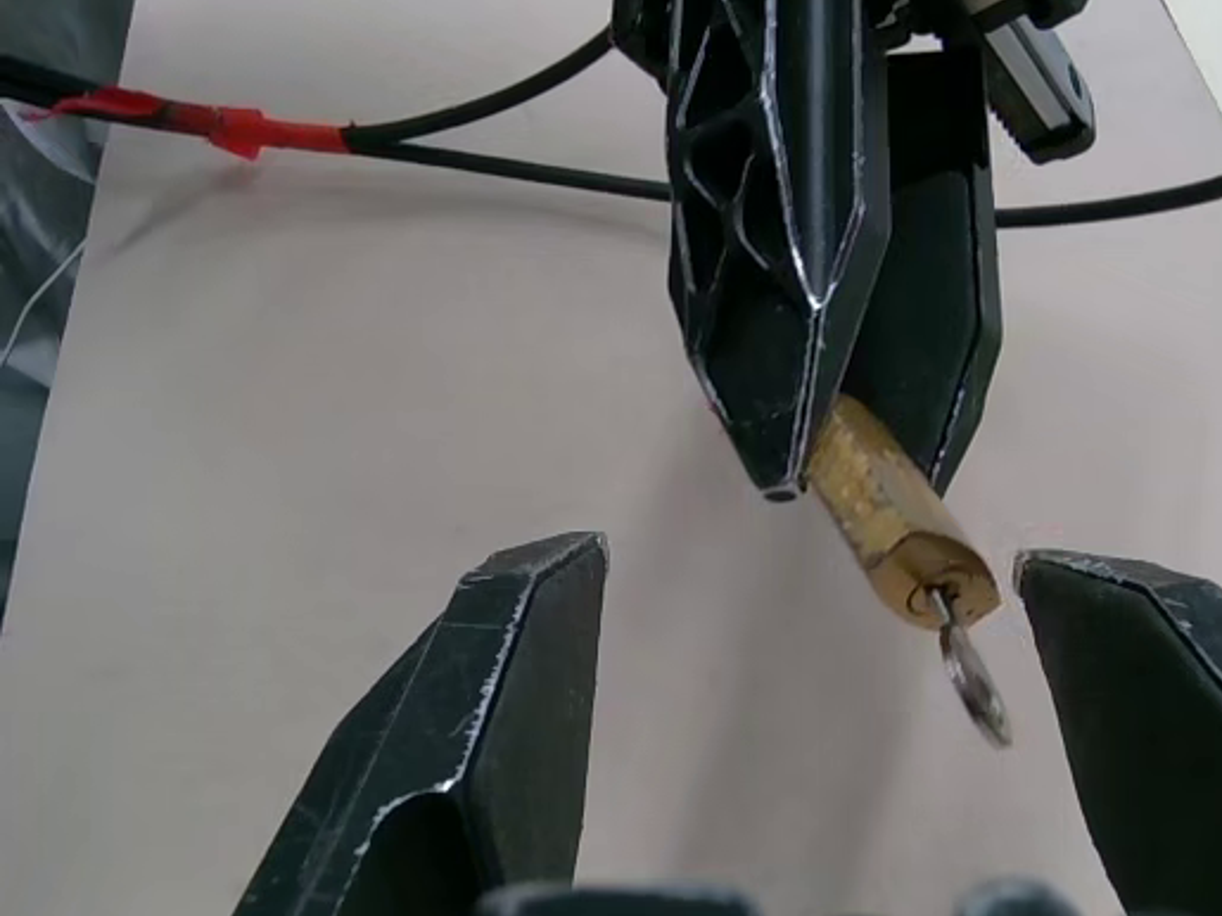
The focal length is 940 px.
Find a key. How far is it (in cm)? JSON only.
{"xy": [898, 528], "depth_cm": 10.5}
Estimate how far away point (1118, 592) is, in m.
0.08
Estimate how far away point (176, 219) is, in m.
0.23
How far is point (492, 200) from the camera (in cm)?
24.7
